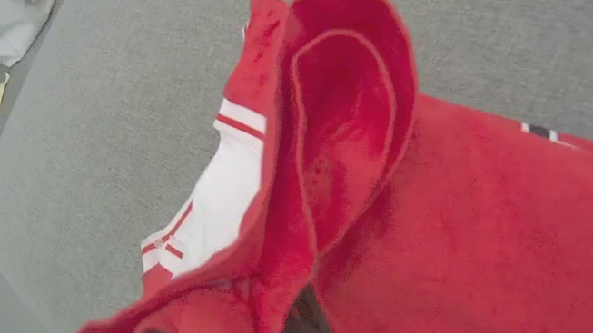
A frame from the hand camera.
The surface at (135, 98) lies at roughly 303 millimeters from the camera.
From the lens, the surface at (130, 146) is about 290 millimeters away.
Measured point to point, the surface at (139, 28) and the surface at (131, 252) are 172 millimeters apart.
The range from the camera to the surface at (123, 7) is 357 millimeters.
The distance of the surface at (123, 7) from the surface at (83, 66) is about 59 millimeters.
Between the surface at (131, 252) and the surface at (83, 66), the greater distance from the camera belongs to the surface at (83, 66).
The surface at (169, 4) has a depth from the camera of 320 millimeters.
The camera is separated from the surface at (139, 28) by 332 millimeters.
